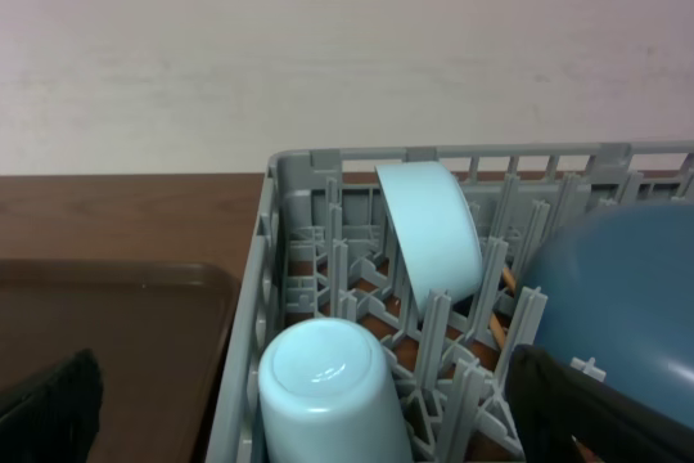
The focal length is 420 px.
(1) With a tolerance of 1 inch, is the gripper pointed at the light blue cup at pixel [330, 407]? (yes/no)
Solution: No
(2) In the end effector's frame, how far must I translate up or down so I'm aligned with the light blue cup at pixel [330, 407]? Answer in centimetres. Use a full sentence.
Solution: In gripper coordinates, the vertical correction needed to align with the light blue cup at pixel [330, 407] is 5.7 centimetres down.
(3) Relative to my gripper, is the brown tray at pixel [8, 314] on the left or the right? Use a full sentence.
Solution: Horizontally, the brown tray at pixel [8, 314] is offset from the gripper to the left.
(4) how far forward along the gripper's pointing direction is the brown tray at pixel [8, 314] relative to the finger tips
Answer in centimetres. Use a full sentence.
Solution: The gripper's remaining advance to be level with the brown tray at pixel [8, 314] is 22.7 centimetres.
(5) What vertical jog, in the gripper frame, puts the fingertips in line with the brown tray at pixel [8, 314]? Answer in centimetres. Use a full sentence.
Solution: The TCP, moving up or down in the gripper's frame to center on the brown tray at pixel [8, 314], needs to go 14.8 centimetres down.
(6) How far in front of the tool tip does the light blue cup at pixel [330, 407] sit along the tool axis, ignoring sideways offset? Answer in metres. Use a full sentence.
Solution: Measured along the approach axis, the fingertips are short of the light blue cup at pixel [330, 407] by 0.045 metres.
